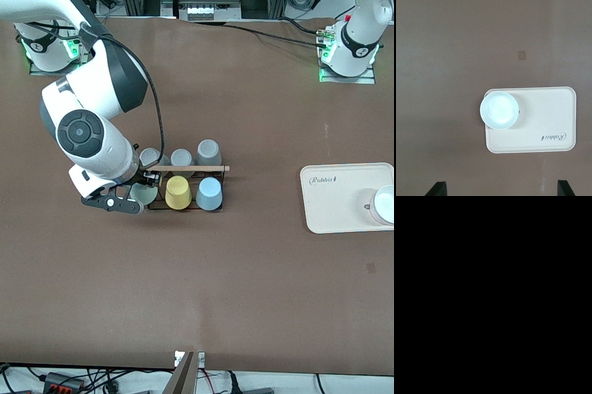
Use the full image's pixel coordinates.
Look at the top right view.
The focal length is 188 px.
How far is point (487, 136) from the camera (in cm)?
64.1
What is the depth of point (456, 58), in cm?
60.6
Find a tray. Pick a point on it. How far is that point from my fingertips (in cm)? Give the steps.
Where the fingertips would meet: pixel (503, 184), depth ≈ 16.4 cm
Tray: pixel (552, 119), depth ≈ 63.4 cm
Forward = object depth - fingertip depth = 63.4 - 16.4 = 47.0 cm
Right of the fingertips ≈ 13.7 cm
Down from the fingertips ≈ -4.4 cm
Straight-line distance = sqrt(forward^2 + right^2 + down^2) = sqrt(47.0^2 + 13.7^2 + (-4.4)^2) = 49.2 cm
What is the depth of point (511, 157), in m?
0.653
